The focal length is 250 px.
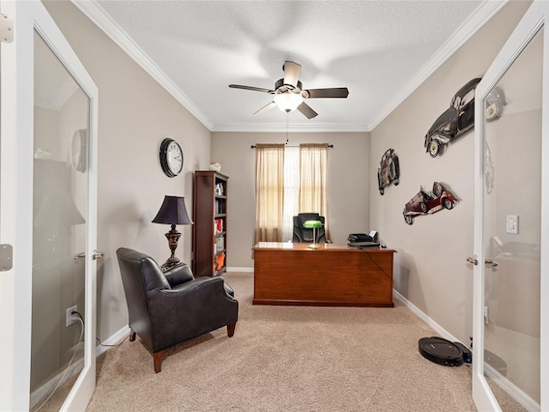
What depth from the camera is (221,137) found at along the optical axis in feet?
16.1

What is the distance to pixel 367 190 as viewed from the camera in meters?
4.71

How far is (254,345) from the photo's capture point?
2186 mm

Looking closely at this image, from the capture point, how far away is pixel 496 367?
1.29m

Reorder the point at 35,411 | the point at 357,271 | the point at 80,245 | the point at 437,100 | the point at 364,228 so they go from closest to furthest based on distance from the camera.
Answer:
1. the point at 35,411
2. the point at 80,245
3. the point at 437,100
4. the point at 357,271
5. the point at 364,228

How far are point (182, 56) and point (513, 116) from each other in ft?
9.44

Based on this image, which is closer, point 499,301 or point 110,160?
point 499,301

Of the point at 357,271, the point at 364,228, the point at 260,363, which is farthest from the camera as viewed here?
the point at 364,228

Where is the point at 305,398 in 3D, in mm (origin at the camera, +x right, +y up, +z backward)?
(205, -1222, -1562)

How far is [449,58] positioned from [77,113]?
307cm

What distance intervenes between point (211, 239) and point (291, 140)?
2381 mm

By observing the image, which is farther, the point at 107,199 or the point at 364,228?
the point at 364,228

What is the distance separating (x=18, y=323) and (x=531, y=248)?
2.08m

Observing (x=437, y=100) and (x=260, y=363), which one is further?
(x=437, y=100)

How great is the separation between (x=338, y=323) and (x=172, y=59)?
11.0 feet

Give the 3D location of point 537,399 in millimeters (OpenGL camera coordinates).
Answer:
(1076, -790, -953)

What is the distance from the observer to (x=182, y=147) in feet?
12.1

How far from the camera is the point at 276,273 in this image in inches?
122

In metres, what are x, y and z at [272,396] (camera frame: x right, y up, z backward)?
(-0.01, -1.22, -1.59)

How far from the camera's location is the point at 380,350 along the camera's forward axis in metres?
2.09

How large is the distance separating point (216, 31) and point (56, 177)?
179 cm

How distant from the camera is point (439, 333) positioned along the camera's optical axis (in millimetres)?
2341

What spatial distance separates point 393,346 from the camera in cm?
214
